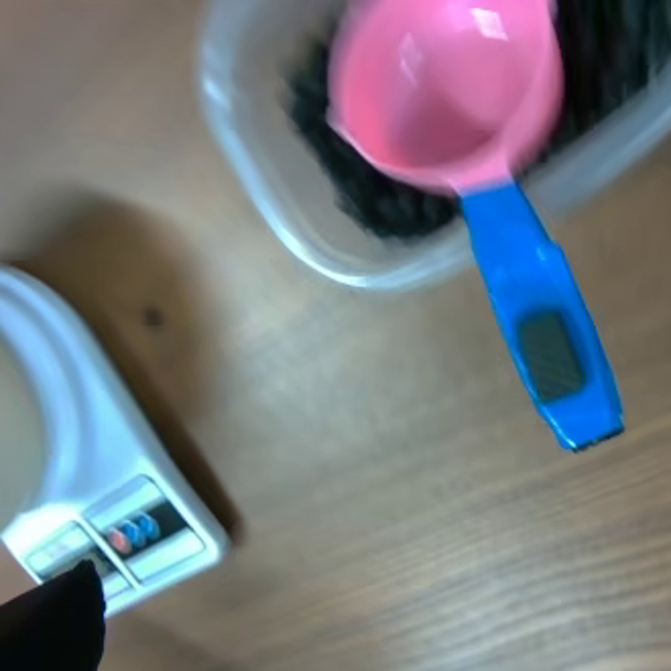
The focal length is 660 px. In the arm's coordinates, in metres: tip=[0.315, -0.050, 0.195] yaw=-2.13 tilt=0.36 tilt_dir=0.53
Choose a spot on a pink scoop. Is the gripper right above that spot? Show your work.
Pink scoop: at (446, 64)
Where the gripper would land: (541, 393)
Offset right in the picture ~ -0.045 m
Offset up in the picture ~ 0.099 m
Picture right, in the arm's axes = (cos(yaw), sin(yaw)) = (cos(-2.13), sin(-2.13)) = (-0.531, -0.848)
Picture up, in the arm's axes = (-sin(yaw), cos(yaw)) = (0.848, -0.531)
Move = offset right * picture right + offset up * picture up = -0.045 * (-0.531, -0.848) + 0.099 * (0.848, -0.531) = (0.108, -0.014) m
Goal = tip + move = (0.315, -0.050) + (0.108, -0.014) = (0.423, -0.064) m
Distance to move = sqrt(0.108**2 + (-0.014)**2) = 0.109 m
Lined up (within 0.02 m)? 0.109 >= 0.02, so no
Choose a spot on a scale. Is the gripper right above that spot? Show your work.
Scale: at (116, 515)
Where the gripper would land: (541, 393)
Offset right in the picture ~ -0.253 m
Offset up in the picture ~ -0.126 m
Picture right, in the arm's axes = (cos(yaw), sin(yaw)) = (cos(-2.13), sin(-2.13)) = (-0.531, -0.848)
Picture up, in the arm's axes = (-sin(yaw), cos(yaw)) = (0.848, -0.531)
Move = offset right * picture right + offset up * picture up = -0.253 * (-0.531, -0.848) + (-0.126) * (0.848, -0.531) = (0.027, 0.281) m
Goal = tip + move = (0.315, -0.050) + (0.027, 0.281) = (0.342, 0.231) m
Distance to move = sqrt(0.027**2 + 0.281**2) = 0.282 m
Lined up (within 0.02 m)? 0.282 >= 0.02, so no
